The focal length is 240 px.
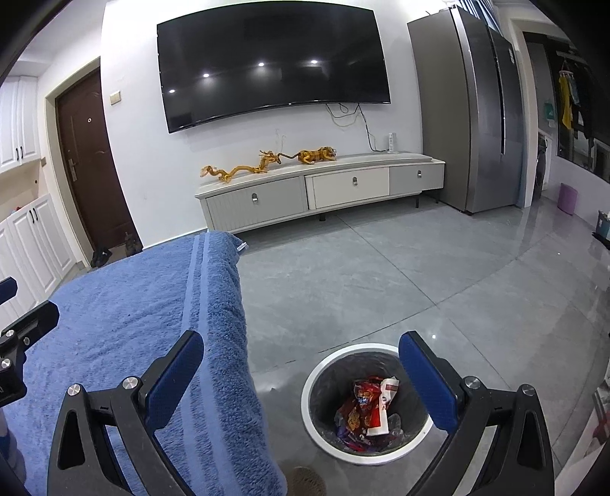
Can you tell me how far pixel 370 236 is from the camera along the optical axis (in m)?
1.391

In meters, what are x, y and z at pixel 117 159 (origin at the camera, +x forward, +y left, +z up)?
(1.130, 1.285, 0.740)

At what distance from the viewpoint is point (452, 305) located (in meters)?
0.834

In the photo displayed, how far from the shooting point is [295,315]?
3.033 feet

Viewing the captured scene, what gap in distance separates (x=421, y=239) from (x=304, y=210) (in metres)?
0.756

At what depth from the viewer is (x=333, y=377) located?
1.488 ft

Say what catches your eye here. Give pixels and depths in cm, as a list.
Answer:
- round white-rimmed grey bin [317,427]: 32.9 cm

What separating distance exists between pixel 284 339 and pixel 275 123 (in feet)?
4.401

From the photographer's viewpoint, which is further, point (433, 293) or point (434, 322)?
point (433, 293)

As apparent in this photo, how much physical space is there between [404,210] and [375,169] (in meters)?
0.449

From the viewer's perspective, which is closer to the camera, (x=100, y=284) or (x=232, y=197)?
(x=100, y=284)

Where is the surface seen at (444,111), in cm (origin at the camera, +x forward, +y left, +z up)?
(130.1, -112.6, 122.5)

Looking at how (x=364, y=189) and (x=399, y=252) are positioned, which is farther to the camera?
(x=364, y=189)

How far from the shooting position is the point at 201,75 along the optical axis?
979mm

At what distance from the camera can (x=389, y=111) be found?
149.8 cm

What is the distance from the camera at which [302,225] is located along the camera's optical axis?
5.312 feet

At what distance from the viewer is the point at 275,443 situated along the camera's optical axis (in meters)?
0.506

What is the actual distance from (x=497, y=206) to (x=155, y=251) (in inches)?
94.77
